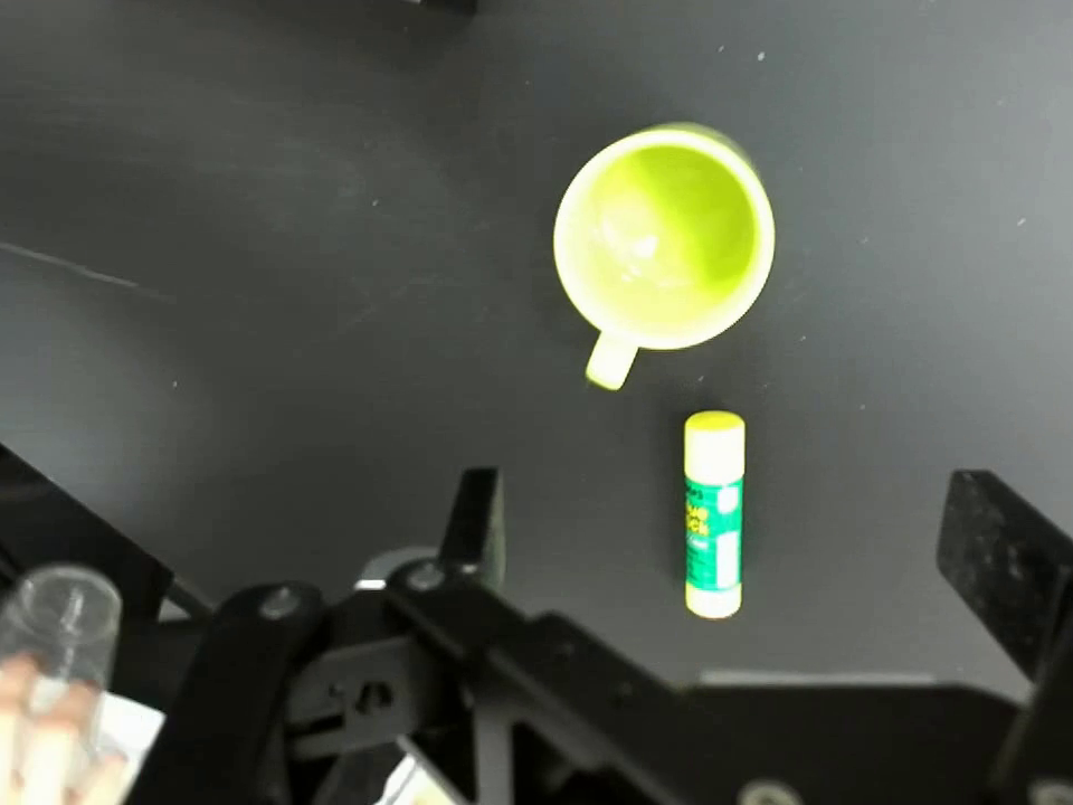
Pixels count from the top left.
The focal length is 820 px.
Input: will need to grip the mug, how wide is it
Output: Around 86 mm
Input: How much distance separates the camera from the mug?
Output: Around 376 mm
